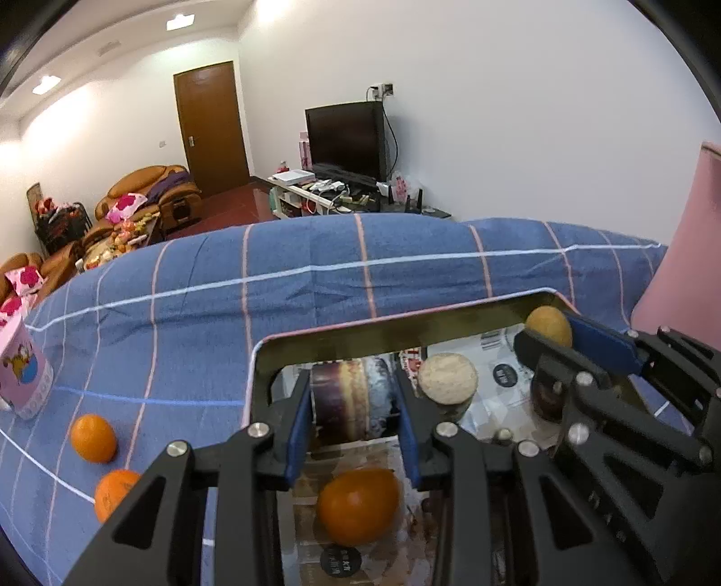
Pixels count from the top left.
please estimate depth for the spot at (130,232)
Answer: 1384 mm
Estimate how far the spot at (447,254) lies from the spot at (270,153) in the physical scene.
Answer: 3473 mm
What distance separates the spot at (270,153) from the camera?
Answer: 2916 mm
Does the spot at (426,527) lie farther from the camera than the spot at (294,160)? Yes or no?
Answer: no
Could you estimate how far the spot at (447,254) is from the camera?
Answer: 191 mm
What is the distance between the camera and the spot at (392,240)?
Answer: 197 mm
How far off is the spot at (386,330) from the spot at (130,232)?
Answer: 2032 mm
